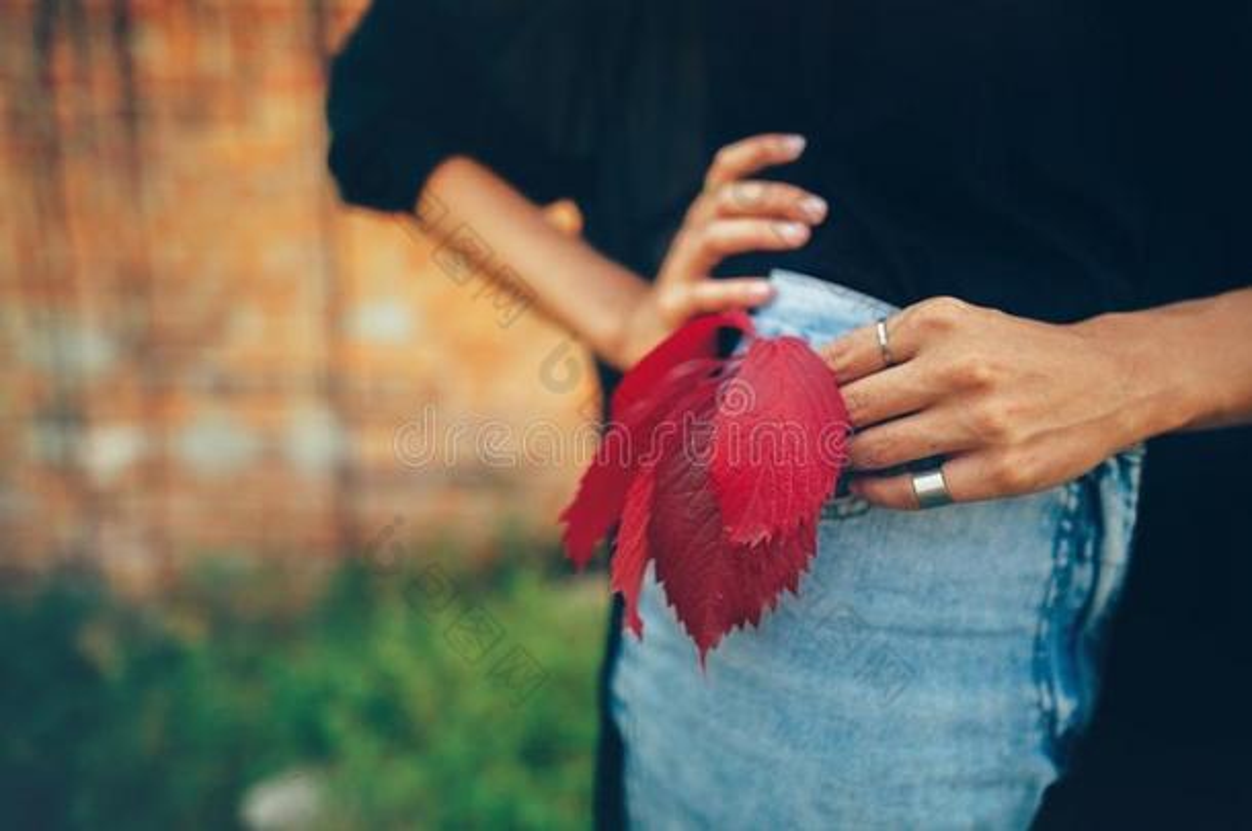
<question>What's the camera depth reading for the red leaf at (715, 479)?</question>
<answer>The red leaf at (715, 479) sits about 55.8 centimetres away.</answer>
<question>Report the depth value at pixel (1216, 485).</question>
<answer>64.0 centimetres or so.</answer>
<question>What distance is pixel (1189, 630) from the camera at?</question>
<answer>About 64.5 centimetres from the camera.</answer>
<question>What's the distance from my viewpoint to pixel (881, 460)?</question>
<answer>Around 57.3 centimetres.</answer>
